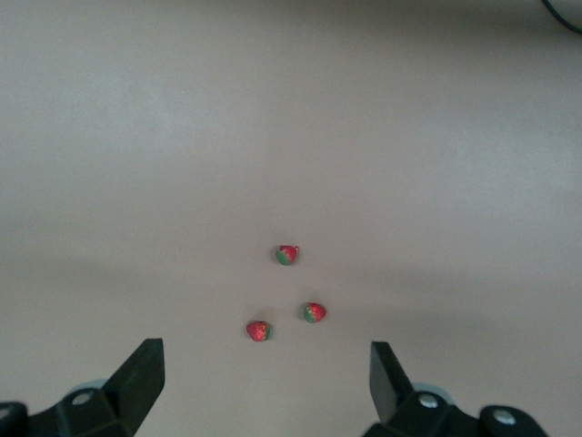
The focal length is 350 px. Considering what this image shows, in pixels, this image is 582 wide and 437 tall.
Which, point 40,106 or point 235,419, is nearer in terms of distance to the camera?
point 40,106

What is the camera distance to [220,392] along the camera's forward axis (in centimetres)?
60.5

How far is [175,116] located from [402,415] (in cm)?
53.9

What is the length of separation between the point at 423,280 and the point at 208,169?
15.46 inches

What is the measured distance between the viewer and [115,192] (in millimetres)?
559

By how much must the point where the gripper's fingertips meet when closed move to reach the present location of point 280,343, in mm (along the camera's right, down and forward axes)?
(-11, 149, 430)

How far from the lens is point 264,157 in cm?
55.3

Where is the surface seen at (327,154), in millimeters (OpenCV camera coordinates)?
(54, -103, 553)

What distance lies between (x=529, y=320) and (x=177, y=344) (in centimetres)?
59.8

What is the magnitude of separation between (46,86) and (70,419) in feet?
1.977

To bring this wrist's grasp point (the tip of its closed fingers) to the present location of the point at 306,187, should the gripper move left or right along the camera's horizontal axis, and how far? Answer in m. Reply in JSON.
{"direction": "right", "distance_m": 0.031}

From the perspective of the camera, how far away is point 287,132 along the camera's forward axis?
1.799 feet

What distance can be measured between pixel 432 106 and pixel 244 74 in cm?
29.5

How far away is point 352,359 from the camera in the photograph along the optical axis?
0.598 m

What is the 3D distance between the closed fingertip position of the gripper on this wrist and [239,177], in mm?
420

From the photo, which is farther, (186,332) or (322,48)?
(186,332)

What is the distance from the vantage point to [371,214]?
1.857 feet

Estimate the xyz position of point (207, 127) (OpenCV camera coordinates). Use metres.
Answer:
(-0.133, -0.143, 0.547)

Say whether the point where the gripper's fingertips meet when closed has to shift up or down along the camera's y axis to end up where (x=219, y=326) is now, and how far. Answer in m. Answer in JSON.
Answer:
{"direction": "down", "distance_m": 0.119}

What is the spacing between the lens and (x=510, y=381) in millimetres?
606

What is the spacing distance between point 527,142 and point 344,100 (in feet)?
0.984

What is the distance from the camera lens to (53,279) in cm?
57.7

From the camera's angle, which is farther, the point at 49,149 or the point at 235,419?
the point at 235,419

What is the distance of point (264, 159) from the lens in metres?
0.554

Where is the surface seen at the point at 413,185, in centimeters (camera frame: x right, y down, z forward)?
(19.1, -5.5, 56.0)
